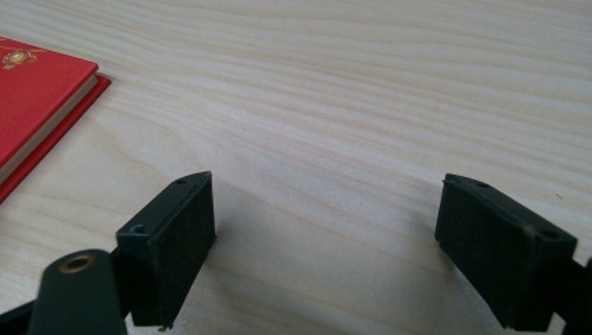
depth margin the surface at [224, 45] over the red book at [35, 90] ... 3.0 centimetres
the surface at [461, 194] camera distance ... 7.7 centimetres
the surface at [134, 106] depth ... 13.1 centimetres
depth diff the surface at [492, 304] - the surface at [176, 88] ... -6.7 centimetres
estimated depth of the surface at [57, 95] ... 11.9 centimetres
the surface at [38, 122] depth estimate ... 11.3 centimetres
